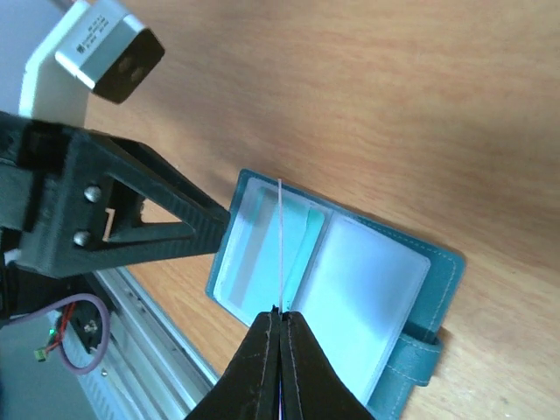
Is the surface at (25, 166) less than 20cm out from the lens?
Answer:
Yes
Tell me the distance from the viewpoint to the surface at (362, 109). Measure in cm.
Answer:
20.1cm
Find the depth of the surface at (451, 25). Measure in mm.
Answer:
172mm
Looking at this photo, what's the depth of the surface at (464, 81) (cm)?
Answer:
16.7cm
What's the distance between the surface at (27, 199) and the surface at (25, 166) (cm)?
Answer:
1.4cm
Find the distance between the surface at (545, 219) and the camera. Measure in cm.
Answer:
14.4cm
